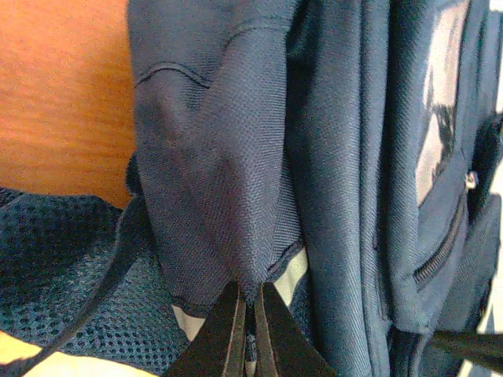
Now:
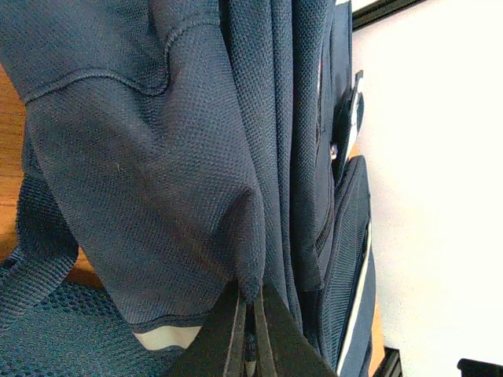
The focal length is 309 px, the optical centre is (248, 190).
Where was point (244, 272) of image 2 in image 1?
moved
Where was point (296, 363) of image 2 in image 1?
on the gripper
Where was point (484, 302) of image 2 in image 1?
out of view
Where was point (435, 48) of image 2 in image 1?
out of view
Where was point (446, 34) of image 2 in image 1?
out of view
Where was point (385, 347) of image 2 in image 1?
out of view
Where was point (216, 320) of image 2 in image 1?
on the gripper
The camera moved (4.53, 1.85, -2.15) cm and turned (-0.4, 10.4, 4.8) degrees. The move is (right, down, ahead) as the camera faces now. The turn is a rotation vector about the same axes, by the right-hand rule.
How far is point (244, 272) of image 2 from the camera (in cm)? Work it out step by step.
Same point in image 1: it moved, so can't triangulate
Depth by eye ≈ 8.3 cm
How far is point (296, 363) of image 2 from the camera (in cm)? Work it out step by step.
Same point in image 1: it moves with the camera, so can't triangulate
Depth by eye ≈ 5.3 cm
